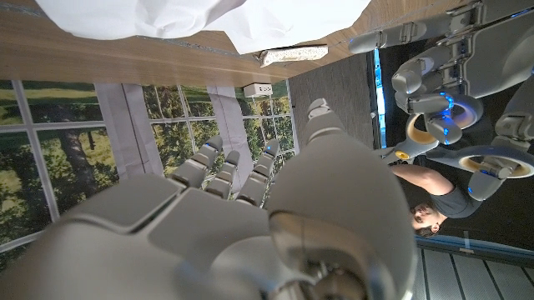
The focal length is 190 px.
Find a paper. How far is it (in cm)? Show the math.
Pixel: (264, 25)
Endpoints: (59, 27), (347, 27)
Span in pixels = 347 - 59 = 288 px
True span ≈ 49.1 cm
Depth = focal length × true span / span in pixels = 190 × 49.1 / 288 = 32.4 cm
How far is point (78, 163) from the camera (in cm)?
42.4
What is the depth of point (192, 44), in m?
0.375
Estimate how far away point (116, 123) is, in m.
0.484
